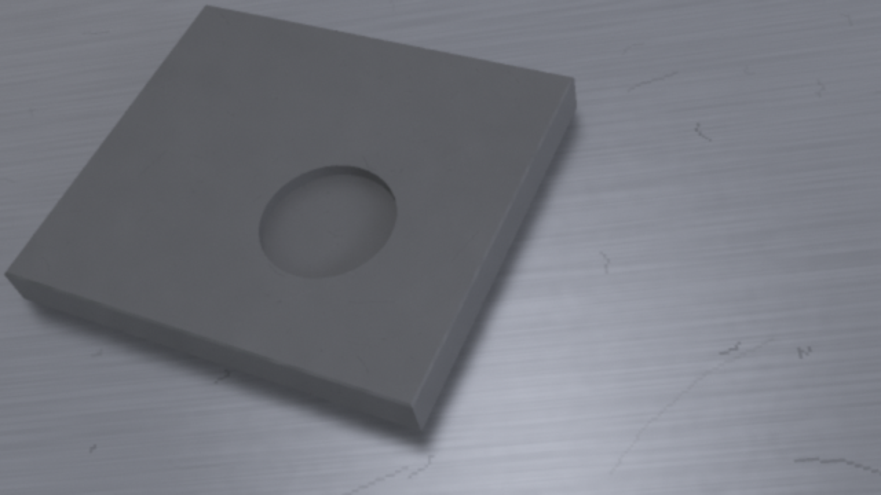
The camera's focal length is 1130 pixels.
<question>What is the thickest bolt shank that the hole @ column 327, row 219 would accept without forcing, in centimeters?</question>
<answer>3</answer>
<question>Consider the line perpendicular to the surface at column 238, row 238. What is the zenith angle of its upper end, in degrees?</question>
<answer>0</answer>
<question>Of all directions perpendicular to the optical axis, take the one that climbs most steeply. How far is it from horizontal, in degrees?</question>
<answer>37</answer>
